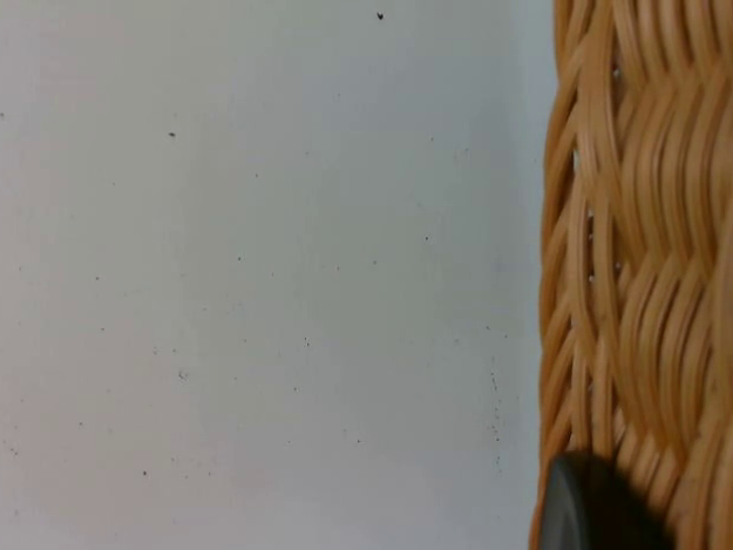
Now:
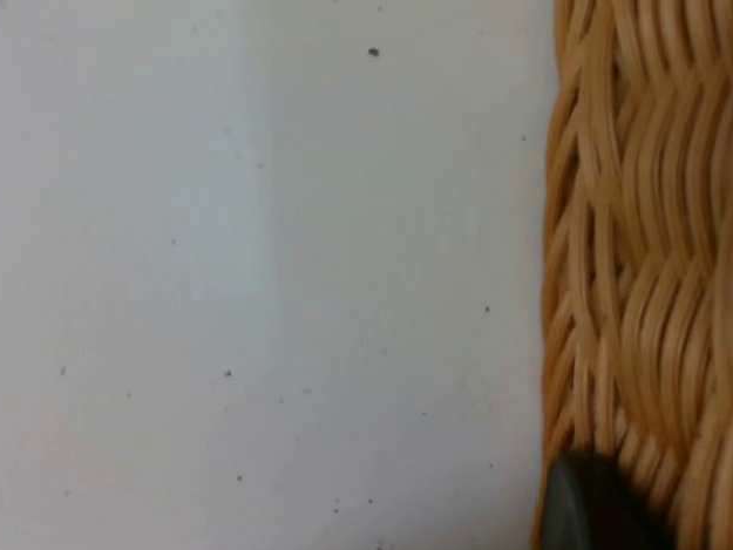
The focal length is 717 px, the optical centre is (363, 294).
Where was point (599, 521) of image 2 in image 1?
on the gripper
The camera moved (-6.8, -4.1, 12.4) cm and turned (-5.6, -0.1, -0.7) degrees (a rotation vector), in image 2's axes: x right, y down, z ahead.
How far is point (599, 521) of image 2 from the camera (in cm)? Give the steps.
Match in image 1: it moves with the camera, so can't triangulate
Depth ≈ 8.9 cm
